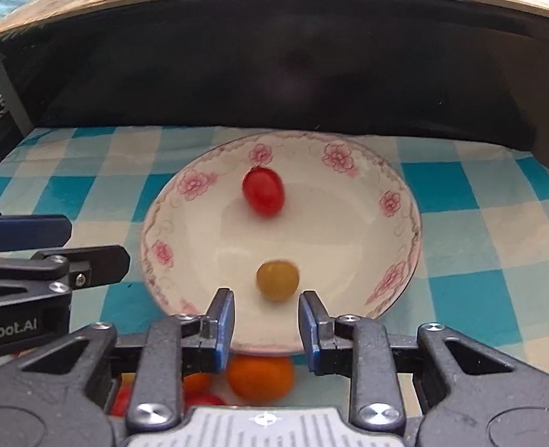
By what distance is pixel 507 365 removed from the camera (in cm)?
6.8

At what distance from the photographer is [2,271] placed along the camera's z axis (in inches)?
4.23

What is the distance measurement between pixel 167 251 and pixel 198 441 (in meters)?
0.208

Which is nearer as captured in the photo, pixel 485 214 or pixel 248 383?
pixel 248 383

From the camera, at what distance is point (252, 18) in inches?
10.42

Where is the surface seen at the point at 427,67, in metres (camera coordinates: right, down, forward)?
(0.121, -0.121, 0.270)

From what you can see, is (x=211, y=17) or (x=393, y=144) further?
(x=393, y=144)

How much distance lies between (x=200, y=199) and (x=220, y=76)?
4.40 inches

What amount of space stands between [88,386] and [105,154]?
0.336 metres

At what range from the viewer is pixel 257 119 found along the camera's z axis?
1.133ft

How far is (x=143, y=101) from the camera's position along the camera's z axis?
0.349 meters

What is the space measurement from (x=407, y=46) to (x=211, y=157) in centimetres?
17.4

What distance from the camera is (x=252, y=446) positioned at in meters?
0.051

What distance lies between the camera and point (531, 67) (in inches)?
9.58

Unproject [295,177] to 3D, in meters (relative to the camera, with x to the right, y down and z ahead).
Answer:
(0.016, -0.035, 0.295)

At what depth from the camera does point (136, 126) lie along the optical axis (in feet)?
1.235

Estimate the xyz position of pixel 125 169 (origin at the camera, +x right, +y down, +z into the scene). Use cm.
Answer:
(-13.8, -5.0, 34.0)

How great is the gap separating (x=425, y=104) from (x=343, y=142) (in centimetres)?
8.6

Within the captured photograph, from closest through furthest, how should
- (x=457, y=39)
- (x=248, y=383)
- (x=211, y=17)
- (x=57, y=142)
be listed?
1. (x=248, y=383)
2. (x=457, y=39)
3. (x=211, y=17)
4. (x=57, y=142)

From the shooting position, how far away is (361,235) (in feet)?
0.843

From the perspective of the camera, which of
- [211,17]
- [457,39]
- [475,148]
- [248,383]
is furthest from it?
[475,148]

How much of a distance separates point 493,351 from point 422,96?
265 mm

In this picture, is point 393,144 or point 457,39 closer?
point 457,39
